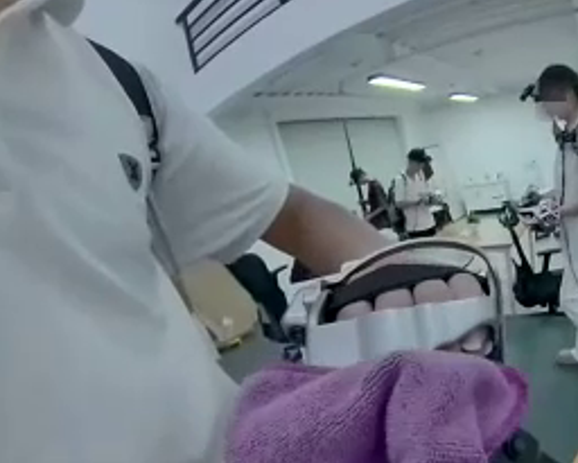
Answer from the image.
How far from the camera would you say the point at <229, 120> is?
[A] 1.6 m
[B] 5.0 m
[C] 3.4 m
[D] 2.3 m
B
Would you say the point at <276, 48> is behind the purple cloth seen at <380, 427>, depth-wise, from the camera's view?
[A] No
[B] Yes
B
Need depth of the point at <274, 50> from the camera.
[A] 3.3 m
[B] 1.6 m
A
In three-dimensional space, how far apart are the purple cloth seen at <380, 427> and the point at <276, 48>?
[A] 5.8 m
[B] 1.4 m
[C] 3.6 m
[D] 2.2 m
C
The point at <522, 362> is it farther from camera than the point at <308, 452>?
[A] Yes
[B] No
A
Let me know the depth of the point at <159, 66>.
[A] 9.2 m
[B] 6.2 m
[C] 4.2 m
C
